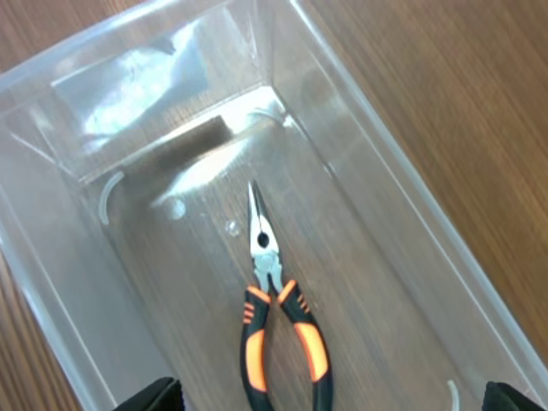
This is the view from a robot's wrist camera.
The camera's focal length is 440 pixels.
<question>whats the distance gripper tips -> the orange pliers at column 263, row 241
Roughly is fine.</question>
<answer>0.22 meters</answer>
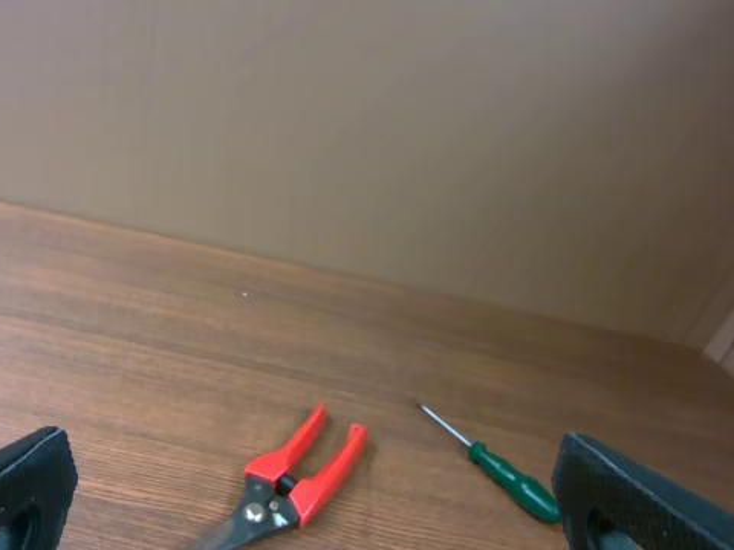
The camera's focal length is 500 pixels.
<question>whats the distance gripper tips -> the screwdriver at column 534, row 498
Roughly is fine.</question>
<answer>0.31 meters</answer>
